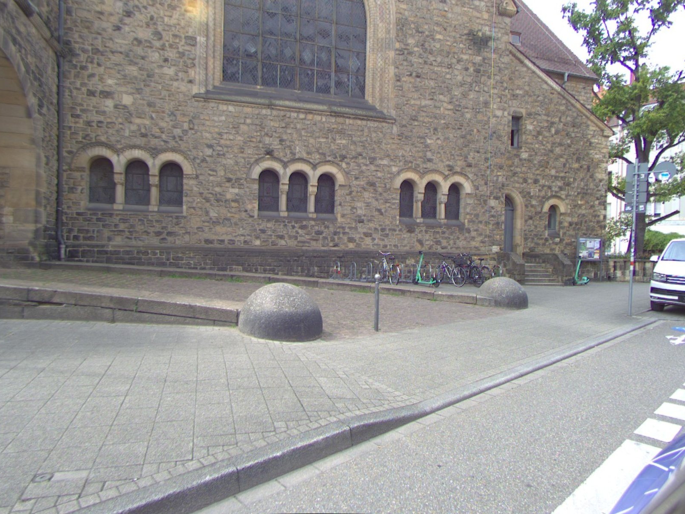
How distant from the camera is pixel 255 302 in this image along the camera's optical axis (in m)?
6.22

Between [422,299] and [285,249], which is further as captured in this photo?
[285,249]

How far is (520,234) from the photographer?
753 inches

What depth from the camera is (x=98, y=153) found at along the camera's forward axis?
12.7 metres

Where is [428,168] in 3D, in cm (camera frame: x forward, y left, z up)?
(1634, -326, 326)

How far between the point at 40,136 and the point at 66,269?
138 inches

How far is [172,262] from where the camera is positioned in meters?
13.4

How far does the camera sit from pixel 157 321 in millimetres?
6476

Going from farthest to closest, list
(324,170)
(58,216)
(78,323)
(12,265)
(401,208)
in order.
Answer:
(401,208), (324,170), (58,216), (12,265), (78,323)

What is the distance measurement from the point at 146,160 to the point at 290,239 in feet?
17.2

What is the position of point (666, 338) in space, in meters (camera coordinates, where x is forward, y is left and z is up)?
(7.90, -5.78, -1.39)

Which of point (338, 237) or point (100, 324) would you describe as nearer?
point (100, 324)

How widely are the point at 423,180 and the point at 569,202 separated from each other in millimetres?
7985

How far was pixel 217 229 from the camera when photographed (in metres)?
14.0

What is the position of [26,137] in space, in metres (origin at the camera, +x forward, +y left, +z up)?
(10.58, 8.18, 2.97)

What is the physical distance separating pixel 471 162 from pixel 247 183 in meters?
8.74

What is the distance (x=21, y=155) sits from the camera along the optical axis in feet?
34.9

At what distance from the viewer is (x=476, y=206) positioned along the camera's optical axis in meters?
17.1

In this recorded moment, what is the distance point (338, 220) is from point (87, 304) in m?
9.87

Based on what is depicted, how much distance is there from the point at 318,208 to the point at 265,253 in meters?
2.61

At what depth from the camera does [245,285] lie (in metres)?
11.0

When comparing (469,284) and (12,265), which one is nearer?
(12,265)

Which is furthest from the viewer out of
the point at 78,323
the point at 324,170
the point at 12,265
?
the point at 324,170
